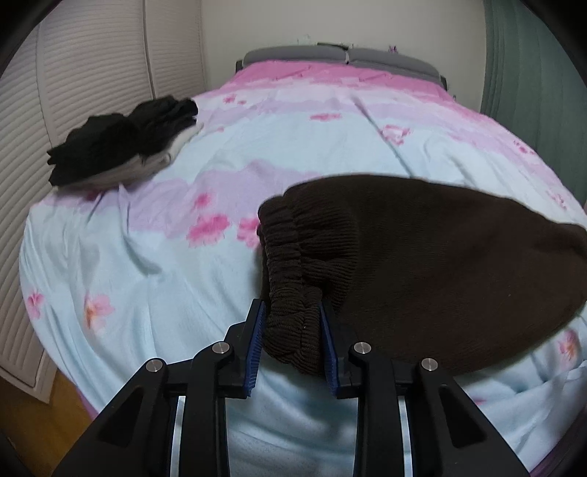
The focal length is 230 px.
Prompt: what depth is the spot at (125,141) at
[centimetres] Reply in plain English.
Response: From where the picture was taken, the spot at (125,141) is about 25.7 centimetres away.

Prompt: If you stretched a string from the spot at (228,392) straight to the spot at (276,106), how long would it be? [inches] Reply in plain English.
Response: Between the spot at (228,392) and the spot at (276,106), the distance is 23.7 inches.

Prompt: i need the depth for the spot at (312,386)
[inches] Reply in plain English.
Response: Along the camera's viewing axis, the spot at (312,386) is 4.1 inches out.

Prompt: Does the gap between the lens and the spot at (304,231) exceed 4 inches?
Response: yes

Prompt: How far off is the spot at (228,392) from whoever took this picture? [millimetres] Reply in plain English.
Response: Relative to the camera, the spot at (228,392) sits at a depth of 63 millimetres.

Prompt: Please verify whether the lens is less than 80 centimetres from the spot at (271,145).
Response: yes

